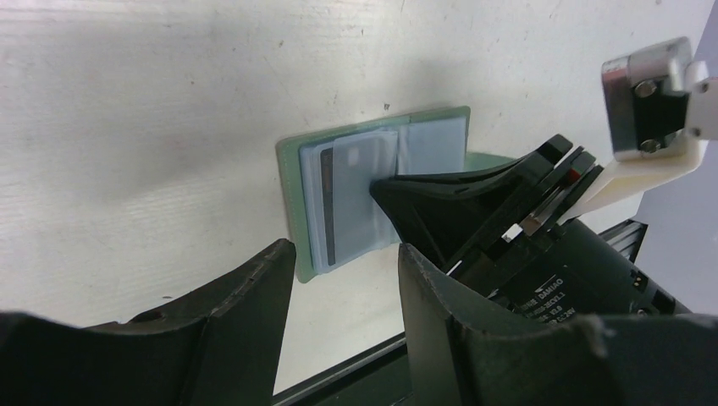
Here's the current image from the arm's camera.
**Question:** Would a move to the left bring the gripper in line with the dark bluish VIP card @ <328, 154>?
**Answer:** Yes.

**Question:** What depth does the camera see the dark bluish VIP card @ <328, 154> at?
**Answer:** Approx. 24.2 cm.

